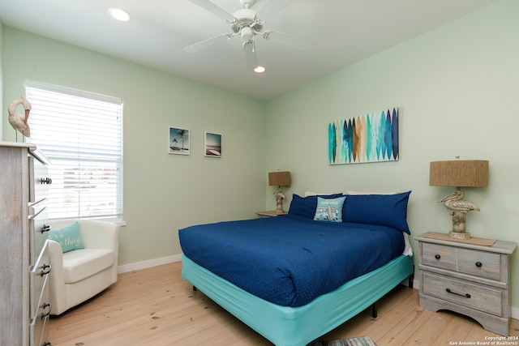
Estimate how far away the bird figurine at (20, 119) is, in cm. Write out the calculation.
Opposite edges: (25, 97), (23, 136)
Actual span ≈ 22.3 cm
Span in pixels = sqrt((25 - 23)^2 + (136 - 97)^2) = 39 px
Focal length ≈ 240 px
Depth = focal length * actual span / span in pixels = 240 * 22.3 / 39 = 137.2 cm
